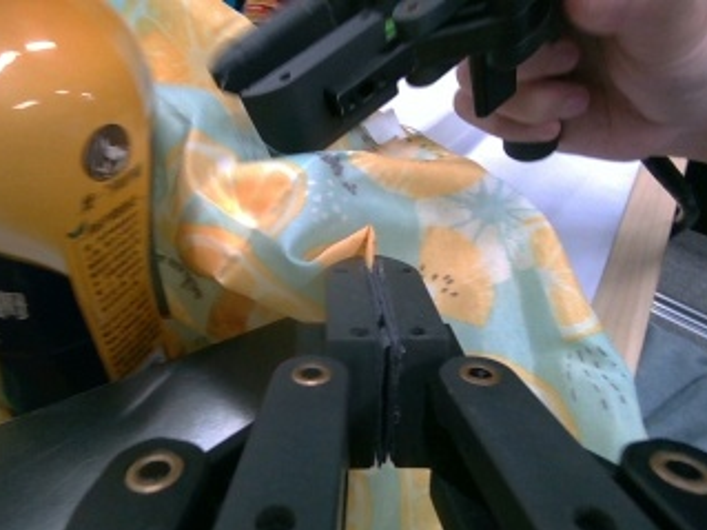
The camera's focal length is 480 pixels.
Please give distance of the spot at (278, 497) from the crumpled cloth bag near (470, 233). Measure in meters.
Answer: 0.108 meters.
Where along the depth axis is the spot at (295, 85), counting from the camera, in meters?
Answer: 0.116 meters.
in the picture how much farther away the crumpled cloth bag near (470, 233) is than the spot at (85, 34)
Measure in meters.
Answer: 0.066 meters.
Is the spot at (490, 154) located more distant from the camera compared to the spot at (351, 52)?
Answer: Yes.
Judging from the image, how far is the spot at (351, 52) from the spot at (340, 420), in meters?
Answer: 0.093 meters.
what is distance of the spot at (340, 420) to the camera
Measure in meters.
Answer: 0.062 meters.
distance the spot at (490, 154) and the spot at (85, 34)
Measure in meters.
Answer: 0.299 meters.
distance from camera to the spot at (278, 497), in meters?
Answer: 0.050 meters.
